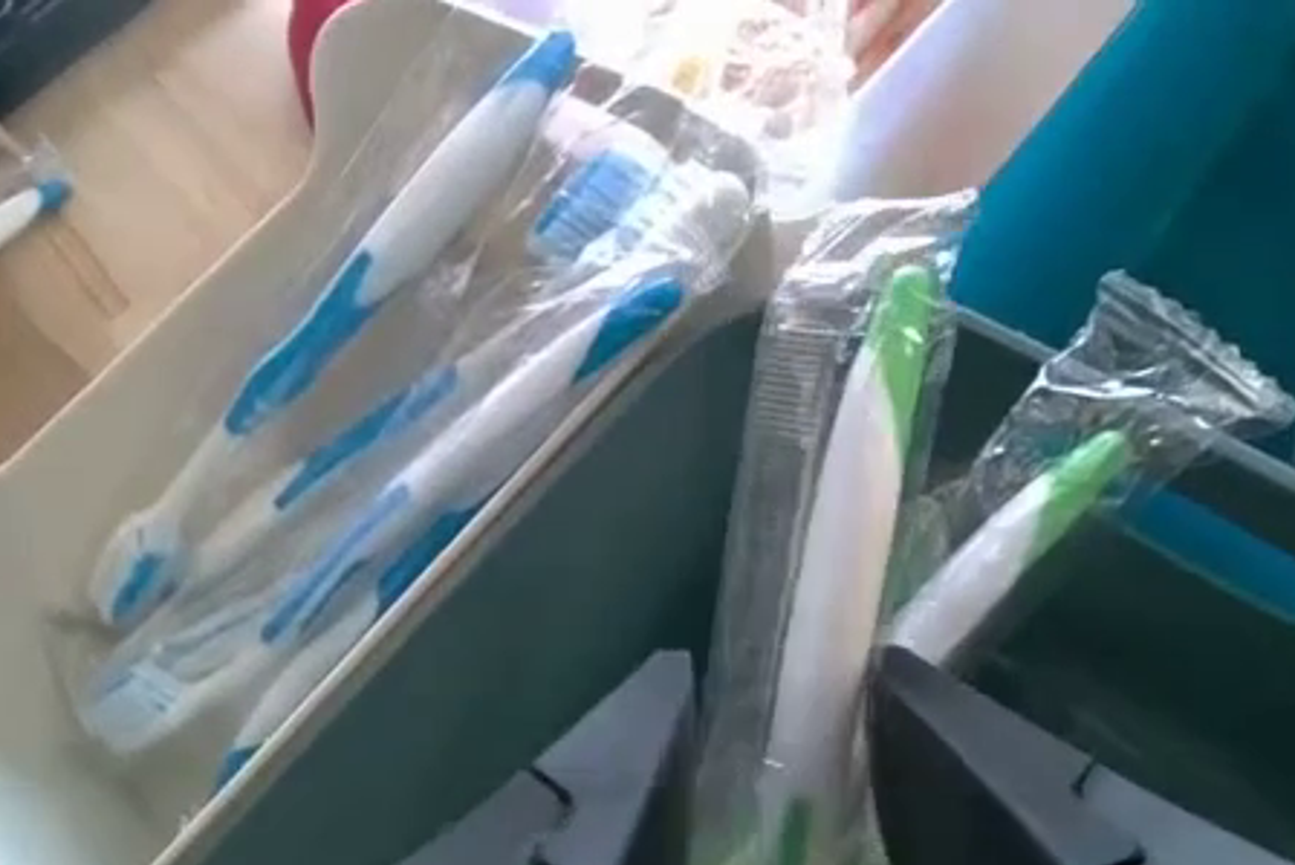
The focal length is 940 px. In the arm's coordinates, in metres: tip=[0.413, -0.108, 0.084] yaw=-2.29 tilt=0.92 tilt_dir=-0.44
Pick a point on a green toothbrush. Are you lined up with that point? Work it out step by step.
Green toothbrush: at (836, 551)
Where the gripper would land if lowered straight down: (820, 712)
Error right in the picture: about 0.005 m
Error up in the picture: about 0.018 m
Picture right, in the arm's axes = (cos(yaw), sin(yaw)) = (cos(-2.29), sin(-2.29)) = (-0.659, -0.752)
Picture up, in the arm's axes = (-sin(yaw), cos(yaw)) = (0.752, -0.659)
Move = error right * picture right + error up * picture up = 0.005 * (-0.659, -0.752) + 0.018 * (0.752, -0.659) = (0.010, -0.016) m
Goal = tip + move = (0.413, -0.108) + (0.010, -0.016) = (0.423, -0.124) m
Length of the move = sqrt(0.010^2 + (-0.016)^2) = 0.019 m
Lined up (within 0.02 m)? 0.019 < 0.02, so yes
